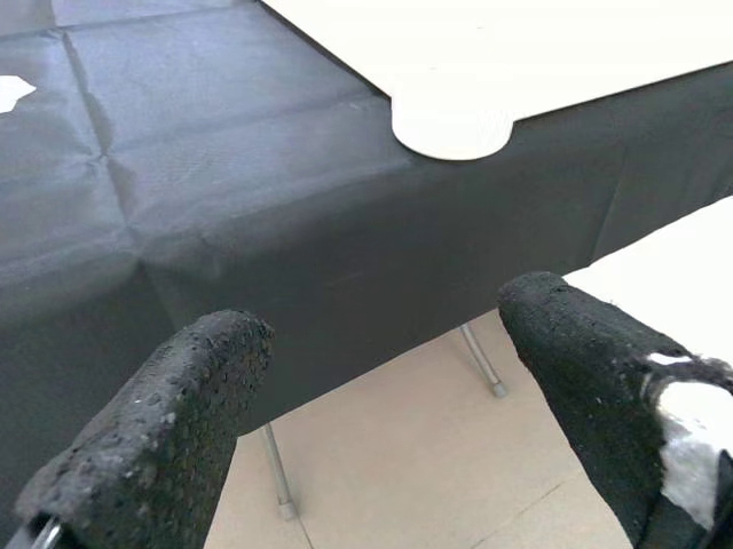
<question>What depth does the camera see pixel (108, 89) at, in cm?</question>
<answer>25.3</answer>
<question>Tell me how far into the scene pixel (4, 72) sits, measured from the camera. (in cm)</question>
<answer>26.7</answer>
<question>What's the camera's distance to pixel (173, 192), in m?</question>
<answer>0.187</answer>
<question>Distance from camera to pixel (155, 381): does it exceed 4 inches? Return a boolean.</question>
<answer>False</answer>
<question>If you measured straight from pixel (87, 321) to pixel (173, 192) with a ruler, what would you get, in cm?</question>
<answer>6.0</answer>
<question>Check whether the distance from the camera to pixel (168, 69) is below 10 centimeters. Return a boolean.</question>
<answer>False</answer>
